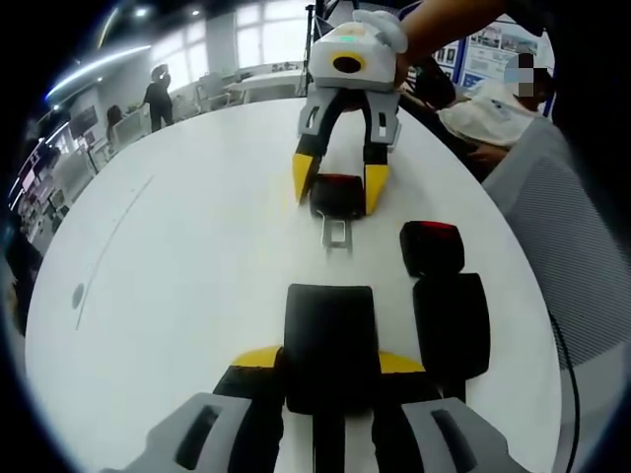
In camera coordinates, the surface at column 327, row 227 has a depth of 7.4 in.
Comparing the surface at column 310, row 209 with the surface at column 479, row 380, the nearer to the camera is the surface at column 479, row 380.
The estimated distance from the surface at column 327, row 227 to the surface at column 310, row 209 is 1.0 in.
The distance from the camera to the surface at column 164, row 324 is 5.0 in.
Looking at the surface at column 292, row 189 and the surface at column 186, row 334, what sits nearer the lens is the surface at column 186, row 334.
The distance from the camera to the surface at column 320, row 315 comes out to 4.2 in.
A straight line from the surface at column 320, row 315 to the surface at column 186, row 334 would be 4.3 in long.
